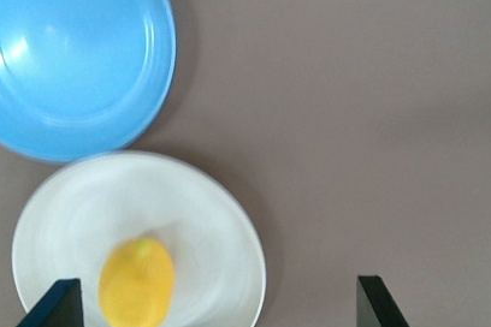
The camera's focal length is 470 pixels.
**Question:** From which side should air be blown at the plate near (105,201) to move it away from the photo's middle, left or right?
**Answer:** right

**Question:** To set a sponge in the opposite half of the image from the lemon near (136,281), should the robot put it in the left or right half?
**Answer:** right

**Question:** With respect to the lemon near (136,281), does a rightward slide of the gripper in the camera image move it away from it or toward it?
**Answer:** away from it

